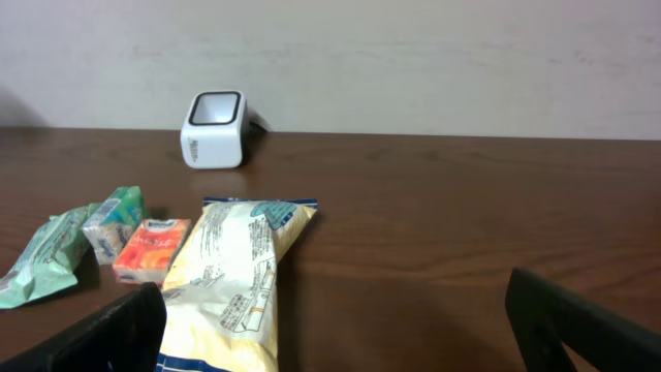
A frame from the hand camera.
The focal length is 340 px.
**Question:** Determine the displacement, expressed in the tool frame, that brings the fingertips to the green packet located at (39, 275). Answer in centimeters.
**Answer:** Left: 25.4 cm, then down: 12.2 cm, then forward: 15.8 cm.

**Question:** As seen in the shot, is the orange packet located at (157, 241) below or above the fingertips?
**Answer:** Above.

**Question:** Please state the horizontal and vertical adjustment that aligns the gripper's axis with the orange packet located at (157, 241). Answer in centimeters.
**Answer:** Left: 16.8 cm, then down: 11.5 cm.

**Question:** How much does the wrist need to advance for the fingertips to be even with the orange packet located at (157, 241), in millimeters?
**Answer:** 201 mm.

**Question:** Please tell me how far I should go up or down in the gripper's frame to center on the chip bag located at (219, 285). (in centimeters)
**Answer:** Down: 11.0 cm.

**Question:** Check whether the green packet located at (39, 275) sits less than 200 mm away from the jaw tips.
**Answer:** Nope.

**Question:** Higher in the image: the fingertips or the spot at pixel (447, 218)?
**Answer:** The spot at pixel (447, 218).

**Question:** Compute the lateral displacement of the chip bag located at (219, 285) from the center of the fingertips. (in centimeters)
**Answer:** Left: 8.5 cm.

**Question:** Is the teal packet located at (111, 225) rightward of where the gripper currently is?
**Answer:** Nope.

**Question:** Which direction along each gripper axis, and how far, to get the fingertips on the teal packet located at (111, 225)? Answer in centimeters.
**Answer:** Left: 21.2 cm, then down: 9.9 cm, then forward: 20.4 cm.

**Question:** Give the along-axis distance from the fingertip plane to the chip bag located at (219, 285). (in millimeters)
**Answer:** 133 mm.

